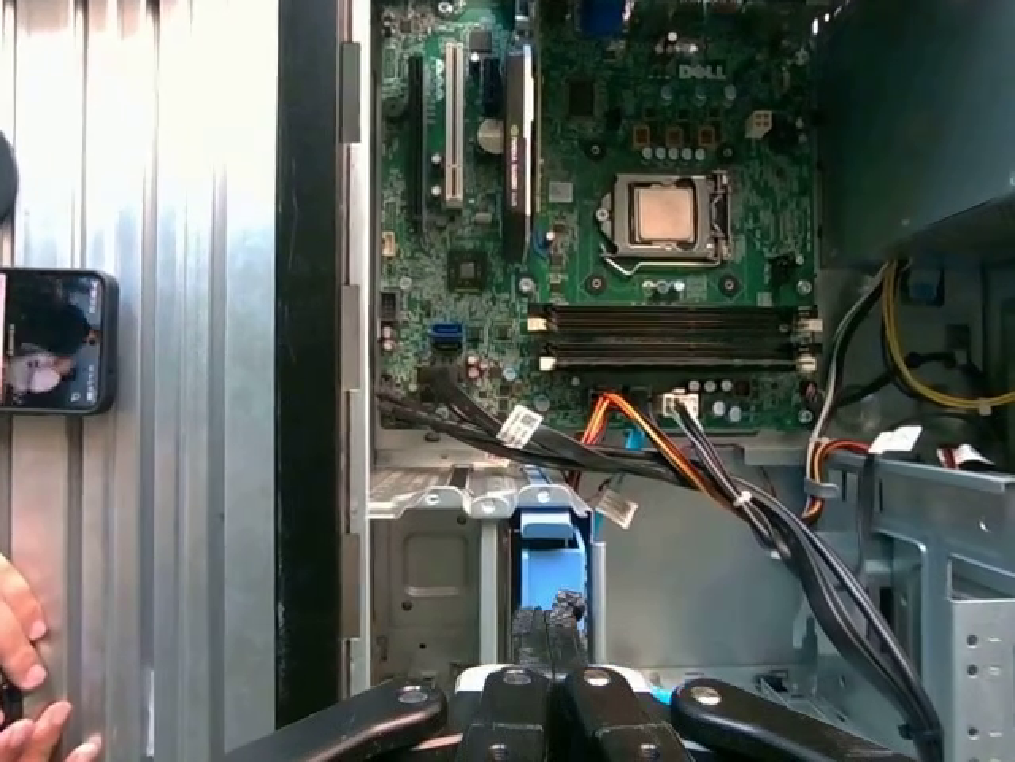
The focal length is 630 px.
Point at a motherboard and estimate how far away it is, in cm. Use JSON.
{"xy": [600, 162], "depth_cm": 34.9}
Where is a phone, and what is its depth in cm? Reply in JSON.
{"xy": [57, 316], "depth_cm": 33.8}
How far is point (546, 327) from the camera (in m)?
0.33
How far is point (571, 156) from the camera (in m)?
0.35
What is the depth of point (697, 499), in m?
0.37
